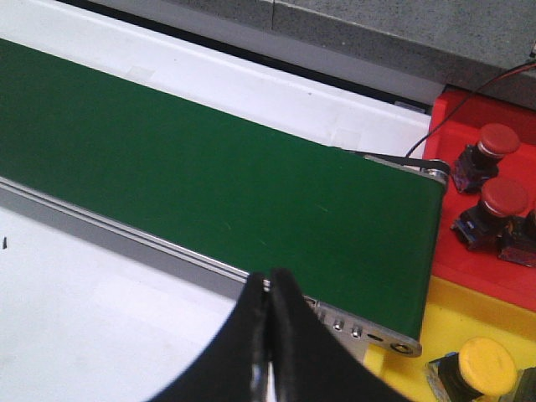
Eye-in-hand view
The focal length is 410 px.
For the TCP to reach the yellow button at x=488, y=370, what translation is needed in the TCP frame? [mm] Digits only. Use signs: + is right and down and forward.
Answer:
(+145, +138, +121)
Where does the red tray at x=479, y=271 sit, left or right, with respect to the gripper?
Answer:
right
The red button at x=505, y=197 sideways from the fingers: how far? [mm] Digits only. Positive means right.
Answer:
+202
How far ahead of the fingertips, along the gripper's axis, is the red tray? [mm] Digits only.
Answer:
250
